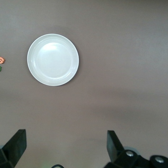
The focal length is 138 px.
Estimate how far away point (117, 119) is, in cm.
60.0
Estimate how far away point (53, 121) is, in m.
0.602
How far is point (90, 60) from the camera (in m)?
0.552
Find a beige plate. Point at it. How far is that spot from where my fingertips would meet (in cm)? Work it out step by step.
Where the fingertips would meet: pixel (67, 133), depth ≈ 16.4 cm
Beige plate: pixel (53, 60), depth ≈ 54.7 cm
Ahead = object depth - fingertip depth = 54.7 - 16.4 = 38.3 cm
Right of the fingertips ≈ -8.4 cm
Down from the fingertips ≈ -15.2 cm
Distance = √(ahead² + right² + down²) = √(38.3² + (-8.4)² + (-15.2)²) = 42.1 cm
